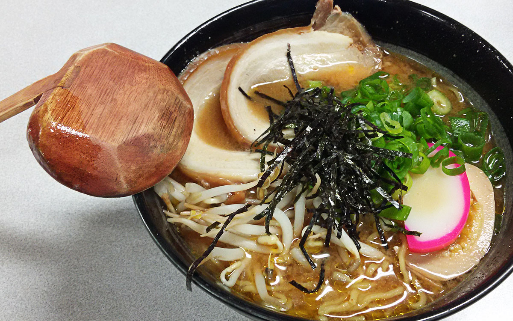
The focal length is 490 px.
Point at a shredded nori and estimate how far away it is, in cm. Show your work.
Pixel: (326, 159)
Endpoints: (289, 46), (320, 286)
Size in pixels = sqrt((320 - 289)**2 + (286 - 46)**2) = 242 px
Physical size ~ 11.7 cm
Depth = focal length * physical size / size in pixels = 490 * 11.7 / 242 = 23.7 cm
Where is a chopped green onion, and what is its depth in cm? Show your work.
Pixel: (494, 164)
Endpoints: (494, 147), (494, 182)
Size in pixels = 182 - 147 = 35 px
Physical size ~ 1.8 cm
Depth = focal length * physical size / size in pixels = 490 * 1.8 / 35 = 25.2 cm
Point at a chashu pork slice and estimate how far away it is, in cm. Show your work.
Pixel: (212, 127)
Endpoints: (203, 53), (221, 184)
Size in pixels = sqrt((221 - 203)**2 + (184 - 53)**2) = 132 px
Physical size ~ 7.2 cm
Depth = focal length * physical size / size in pixels = 490 * 7.2 / 132 = 26.7 cm
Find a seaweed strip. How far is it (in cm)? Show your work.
Pixel: (211, 246)
Endpoints: (185, 284), (248, 203)
Size in pixels = sqrt((248 - 185)**2 + (284 - 203)**2) = 103 px
Physical size ~ 4.5 cm
Depth = focal length * physical size / size in pixels = 490 * 4.5 / 103 = 21.4 cm
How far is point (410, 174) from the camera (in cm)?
24.4
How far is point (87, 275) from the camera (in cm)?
26.7
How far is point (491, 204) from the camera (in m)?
0.242
